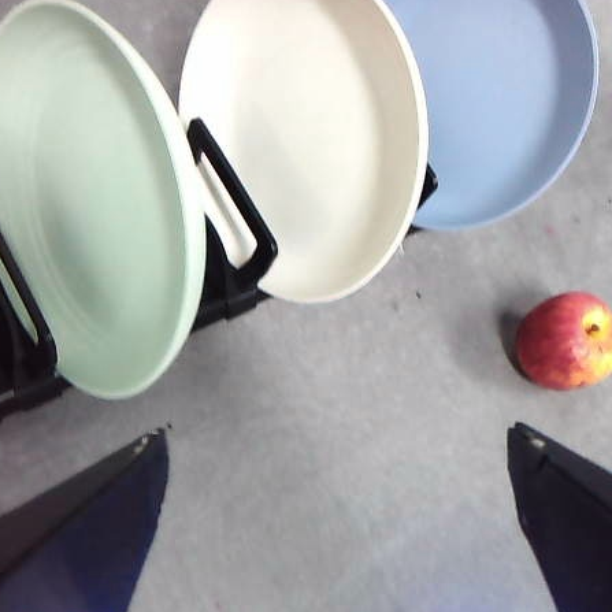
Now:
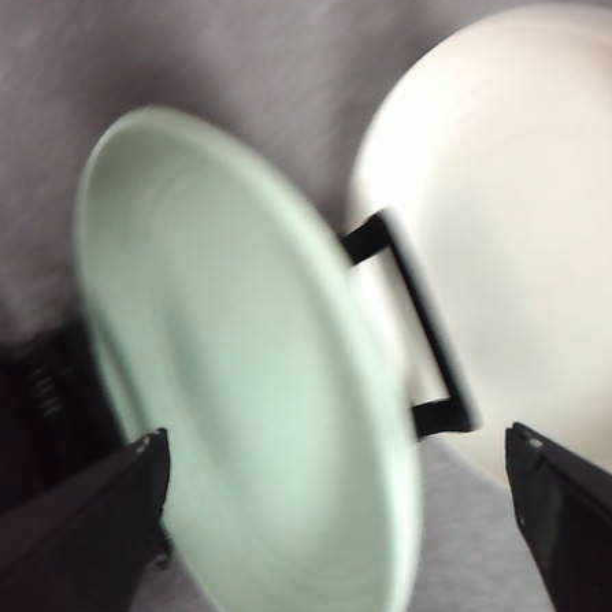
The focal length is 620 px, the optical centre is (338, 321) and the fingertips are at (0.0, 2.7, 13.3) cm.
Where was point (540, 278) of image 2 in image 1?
[306, 149]
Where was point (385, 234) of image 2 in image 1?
[200, 136]
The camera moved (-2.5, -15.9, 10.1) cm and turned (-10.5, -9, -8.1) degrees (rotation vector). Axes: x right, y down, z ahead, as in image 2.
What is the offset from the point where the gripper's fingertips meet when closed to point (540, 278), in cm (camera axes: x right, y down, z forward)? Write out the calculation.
Match in image 1: (306, 149)
Lens distortion: small
Without the rotation = (306, 149) rotated by (10.5, 9, 8.1) degrees = (440, 21)
Shift in y = 21 - 278 = -257 px
Pixels from centre = 21 - 321 = -300 px
Depth = (focal length * move down - pixels from centre * move ahead) / shift = (620 * (-15.9) - (-300) * 10.1) / (-257) = (-9858 - (-3030)) / (-257) = -6828 / (-257) = 26.6 cm
Right of the camera = (x - centre x) * depth / focal length = (540 - 338) * 26.6 / 620 = 8.7 cm
Down from the camera = (y - centre y) * depth / focal length = (278 - 321) * 26.6 / 620 = -1.8 cm
From the fingertips = (right, down, depth) - fingertips = (8.7, -1.8, 26.6) - (0.0, 2.7, 13.3) = (8.7, -4.5, 13.3) cm
Between the fingers? no
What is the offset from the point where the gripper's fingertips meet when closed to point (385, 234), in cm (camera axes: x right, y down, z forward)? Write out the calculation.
Match in image 1: (200, 136)
Lens distortion: small
Without the rotation = (200, 136) rotated by (10.5, 9, 8.1) degrees = (330, -3)
Shift in y = -3 - 234 = -237 px
Pixels from centre = -3 - 321 = -324 px
Depth = (focal length * move down - pixels from centre * move ahead) / shift = (620 * (-15.9) - (-324) * 10.1) / (-237) = (-9858 - (-3272.4)) / (-237) = -6585.6 / (-237) = 27.8 cm
Right of the camera = (x - centre x) * depth / focal length = (385 - 338) * 27.8 / 620 = 2.1 cm
Down from the camera = (y - centre y) * depth / focal length = (234 - 321) * 27.8 / 620 = -3.9 cm
From the fingertips = (right, down, depth) - fingertips = (2.1, -3.9, 27.8) - (0.0, 2.7, 13.3) = (2.1, -6.6, 14.5) cm
Between the fingers? no
